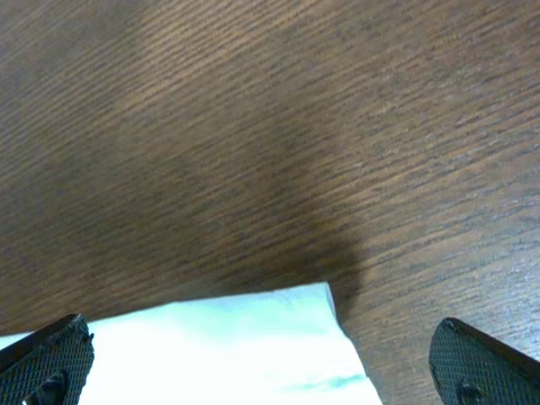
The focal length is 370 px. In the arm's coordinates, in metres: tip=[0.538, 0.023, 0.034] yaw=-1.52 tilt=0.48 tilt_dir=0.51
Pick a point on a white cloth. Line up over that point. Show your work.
White cloth: pixel (250, 348)
Going straight down, the gripper lands at: (285, 296)
Gap right in the picture: about -0.013 m
Gap up in the picture: about -0.021 m
Picture right, in the arm's axes = (cos(yaw), sin(yaw)) = (cos(-1.52), sin(-1.52)) = (0.051, -0.999)
Picture up, in the arm's axes = (-sin(yaw), cos(yaw)) = (0.999, 0.051)
Move = gap right * picture right + gap up * picture up = -0.013 * (0.051, -0.999) + (-0.021) * (0.999, 0.051) = (-0.022, 0.012) m
New position = tip + move = (0.538, 0.023) + (-0.022, 0.012) = (0.516, 0.035) m
Length of the move = sqrt((-0.022)^2 + 0.012^2) = 0.025 m
Lined up already (within 0.02 m)? 0.025 >= 0.02, so no
